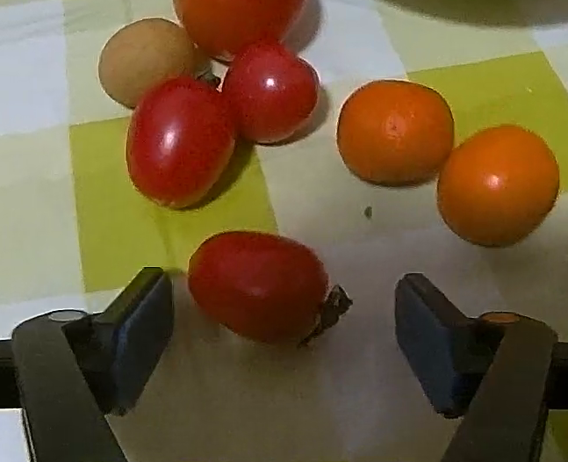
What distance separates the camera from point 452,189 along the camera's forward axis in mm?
175

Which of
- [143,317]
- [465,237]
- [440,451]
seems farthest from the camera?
[465,237]

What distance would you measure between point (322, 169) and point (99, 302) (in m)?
0.076

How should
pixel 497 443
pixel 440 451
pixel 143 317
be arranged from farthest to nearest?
pixel 440 451, pixel 143 317, pixel 497 443

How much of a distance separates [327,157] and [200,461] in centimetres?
9.6

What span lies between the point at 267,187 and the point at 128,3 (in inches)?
3.52

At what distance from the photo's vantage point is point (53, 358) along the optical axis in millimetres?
94

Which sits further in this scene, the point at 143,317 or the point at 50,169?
the point at 50,169

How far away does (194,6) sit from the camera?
0.613ft

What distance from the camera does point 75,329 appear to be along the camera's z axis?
10.8 centimetres

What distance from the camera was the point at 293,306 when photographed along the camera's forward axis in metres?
0.156

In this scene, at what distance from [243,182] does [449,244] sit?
62mm

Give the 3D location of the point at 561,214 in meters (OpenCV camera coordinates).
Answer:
(0.086, -0.003, 0.193)

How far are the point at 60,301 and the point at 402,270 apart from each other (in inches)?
3.71

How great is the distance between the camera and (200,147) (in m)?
0.172

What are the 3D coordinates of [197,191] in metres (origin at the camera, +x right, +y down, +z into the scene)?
(-0.023, -0.010, 0.177)

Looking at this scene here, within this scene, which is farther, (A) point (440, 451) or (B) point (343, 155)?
(B) point (343, 155)

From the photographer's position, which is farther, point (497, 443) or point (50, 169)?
point (50, 169)

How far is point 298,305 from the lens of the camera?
0.512 ft

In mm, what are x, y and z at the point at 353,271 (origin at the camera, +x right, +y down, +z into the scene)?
(19, 11, 181)

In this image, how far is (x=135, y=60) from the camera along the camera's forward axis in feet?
0.601

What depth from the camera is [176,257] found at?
0.179 m

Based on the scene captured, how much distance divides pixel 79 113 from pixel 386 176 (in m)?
0.097
